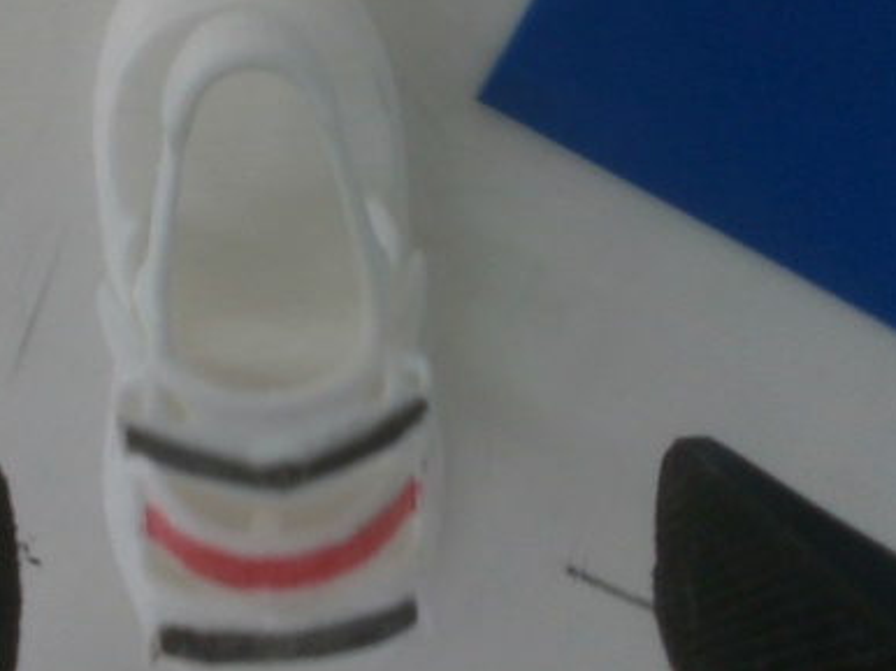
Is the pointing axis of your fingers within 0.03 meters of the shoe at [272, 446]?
yes

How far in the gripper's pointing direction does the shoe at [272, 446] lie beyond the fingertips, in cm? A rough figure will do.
around 4 centimeters

